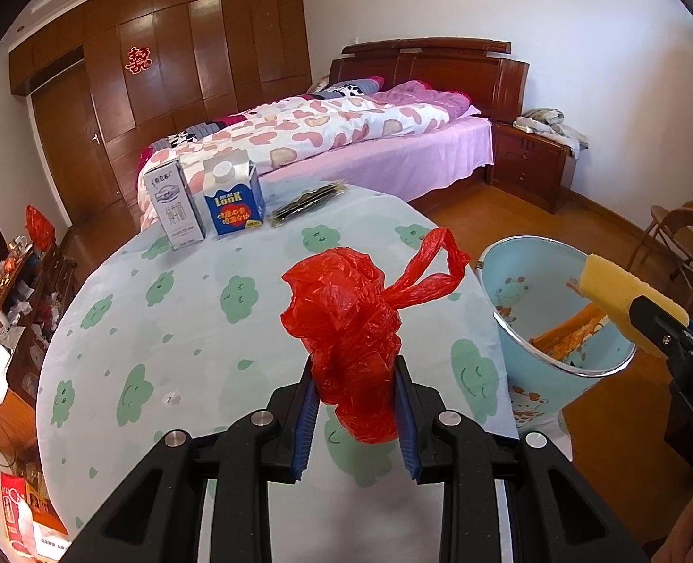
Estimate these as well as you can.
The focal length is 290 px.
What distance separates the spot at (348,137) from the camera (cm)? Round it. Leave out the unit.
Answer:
114
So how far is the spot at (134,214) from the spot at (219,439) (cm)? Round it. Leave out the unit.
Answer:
315
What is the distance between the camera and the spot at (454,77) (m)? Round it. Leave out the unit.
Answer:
1.64
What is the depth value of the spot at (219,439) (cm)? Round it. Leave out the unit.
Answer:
7
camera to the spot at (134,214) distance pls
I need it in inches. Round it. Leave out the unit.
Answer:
91
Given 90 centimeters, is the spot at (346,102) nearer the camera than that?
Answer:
no
